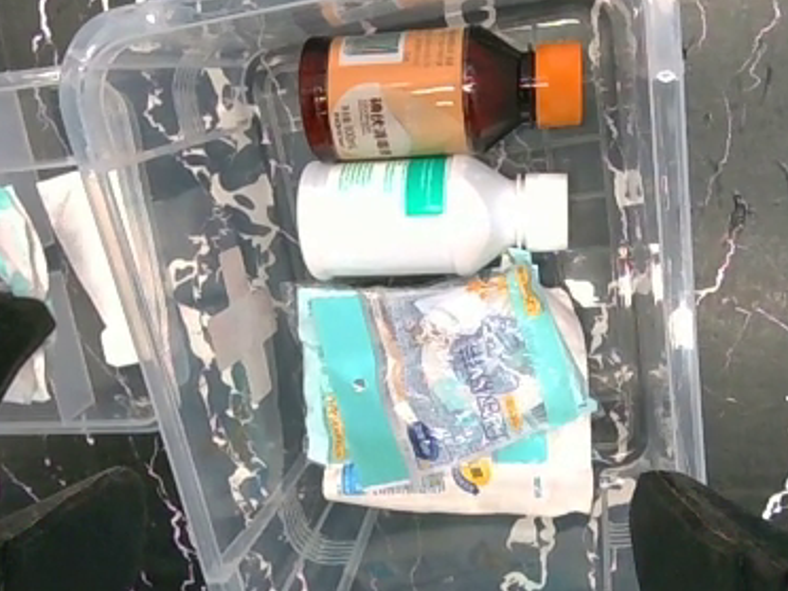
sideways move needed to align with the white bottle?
For the white bottle: 0.8 centimeters to the right.
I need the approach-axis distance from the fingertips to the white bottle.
About 15.9 centimeters.
